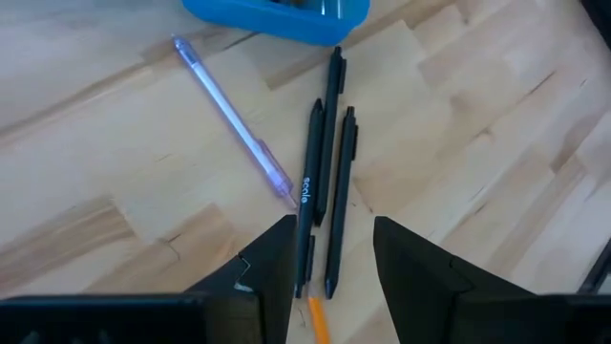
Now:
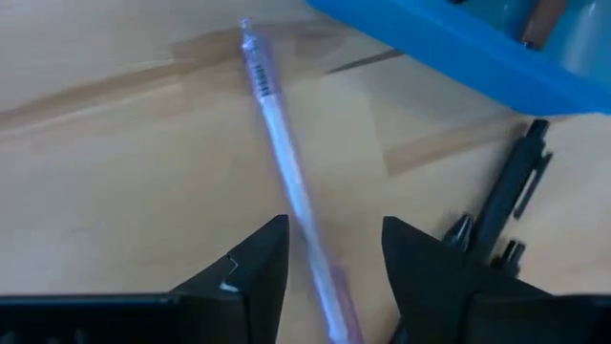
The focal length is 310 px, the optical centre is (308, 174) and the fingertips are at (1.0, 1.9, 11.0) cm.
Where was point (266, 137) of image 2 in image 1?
[201, 85]
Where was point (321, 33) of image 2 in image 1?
[213, 33]
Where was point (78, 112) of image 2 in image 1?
[101, 93]
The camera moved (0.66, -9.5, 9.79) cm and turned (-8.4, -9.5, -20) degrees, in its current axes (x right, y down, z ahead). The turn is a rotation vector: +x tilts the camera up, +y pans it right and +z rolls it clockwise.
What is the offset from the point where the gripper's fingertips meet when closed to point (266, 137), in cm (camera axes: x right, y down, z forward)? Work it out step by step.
Same point in image 1: (201, 85)
Lens distortion: small
Corrected for the turn = (201, 85) rotated by (8.4, 9.5, 20) degrees = (295, 14)
Parallax in y = 14 − 137 = -123 px
Pixels from centre = 14 − 174 = -160 px
Depth = (focal length × move down − pixels from centre × move ahead) / parallax = (310 × (-9.5) − (-160) × 9.79) / (-123) = (-2945 − (-1566.4)) / (-123) = -1378.6 / (-123) = 11.2 cm
Right of the camera = (x − centre x) × depth / focal length = (266 − 308) × 11.2 / 310 = -1.5 cm
Down from the camera = (y − centre y) × depth / focal length = (137 − 174) × 11.2 / 310 = -1.3 cm
From the fingertips = (right, down, depth) − fingertips = (-1.5, -1.3, 11.2) − (1.0, 1.9, 11.0) = (-2.5, -3.2, 0.2) cm
Between the fingers? no
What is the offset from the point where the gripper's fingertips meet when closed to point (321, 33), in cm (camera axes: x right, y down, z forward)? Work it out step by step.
Same point in image 1: (213, 33)
Lens distortion: small
Corrected for the turn = (213, 33) rotated by (8.4, 9.5, 20) degrees = (325, -39)
Parallax in y = -39 − 33 = -72 px
Pixels from centre = -39 − 174 = -213 px
Depth = (focal length × move down − pixels from centre × move ahead) / parallax = (310 × (-9.5) − (-213) × 9.79) / (-72) = (-2945 − (-2085.27)) / (-72) = -859.73 / (-72) = 11.9 cm
Right of the camera = (x − centre x) × depth / focal length = (321 − 308) × 11.9 / 310 = 0.5 cm
Down from the camera = (y − centre y) × depth / focal length = (33 − 174) × 11.9 / 310 = -5.4 cm
From the fingertips = (right, down, depth) − fingertips = (0.5, -5.4, 11.9) − (1.0, 1.9, 11.0) = (-0.5, -7.3, 0.9) cm
Between the fingers? no
